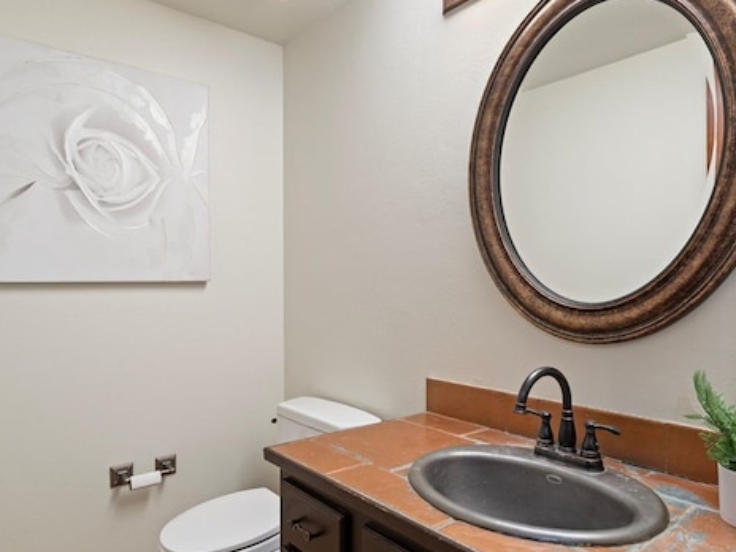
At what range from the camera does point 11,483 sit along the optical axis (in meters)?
1.73

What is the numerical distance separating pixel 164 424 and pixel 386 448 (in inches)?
48.6

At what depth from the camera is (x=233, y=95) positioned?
88.7 inches

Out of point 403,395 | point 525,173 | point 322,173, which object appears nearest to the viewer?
point 525,173

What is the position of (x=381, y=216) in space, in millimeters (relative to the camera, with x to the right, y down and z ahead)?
(53, -218, 1798)

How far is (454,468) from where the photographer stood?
1128 mm

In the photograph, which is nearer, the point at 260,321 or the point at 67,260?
the point at 67,260

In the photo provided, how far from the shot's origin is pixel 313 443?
1.25 meters

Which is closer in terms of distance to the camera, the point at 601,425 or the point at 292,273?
the point at 601,425

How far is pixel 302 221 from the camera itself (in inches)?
88.7

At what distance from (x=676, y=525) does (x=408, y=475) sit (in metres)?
0.50

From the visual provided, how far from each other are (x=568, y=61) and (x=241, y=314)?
5.46 feet

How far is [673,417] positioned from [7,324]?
2.06 meters

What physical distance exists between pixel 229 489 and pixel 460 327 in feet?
4.68

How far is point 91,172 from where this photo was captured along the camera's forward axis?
1.88 m

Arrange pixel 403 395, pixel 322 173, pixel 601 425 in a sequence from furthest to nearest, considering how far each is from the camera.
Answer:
pixel 322 173 > pixel 403 395 > pixel 601 425

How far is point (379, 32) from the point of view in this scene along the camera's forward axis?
1835mm

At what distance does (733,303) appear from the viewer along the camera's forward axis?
0.95 meters

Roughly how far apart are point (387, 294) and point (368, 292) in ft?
0.37

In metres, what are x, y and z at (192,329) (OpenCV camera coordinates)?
(-0.76, 0.23, 2.12)

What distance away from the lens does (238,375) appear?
225 centimetres

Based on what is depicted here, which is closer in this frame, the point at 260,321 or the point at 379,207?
the point at 379,207

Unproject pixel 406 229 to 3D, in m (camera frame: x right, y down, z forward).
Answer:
(0.14, -0.16, 1.69)
